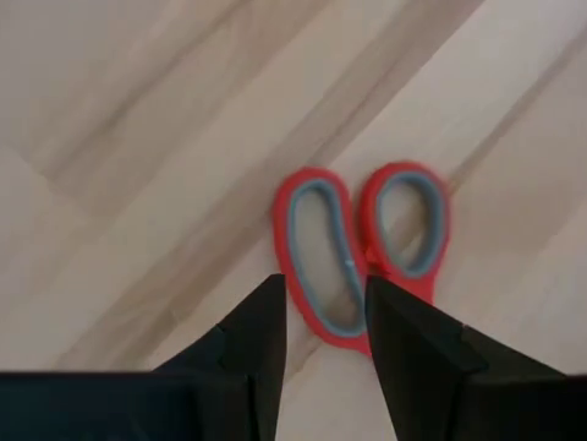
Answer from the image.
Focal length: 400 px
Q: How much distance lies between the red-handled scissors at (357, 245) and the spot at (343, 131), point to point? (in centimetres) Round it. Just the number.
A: 5
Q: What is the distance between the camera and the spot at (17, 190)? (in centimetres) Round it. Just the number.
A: 14
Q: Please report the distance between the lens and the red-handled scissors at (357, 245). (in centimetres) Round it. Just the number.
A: 16
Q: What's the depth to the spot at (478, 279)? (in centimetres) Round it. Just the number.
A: 17
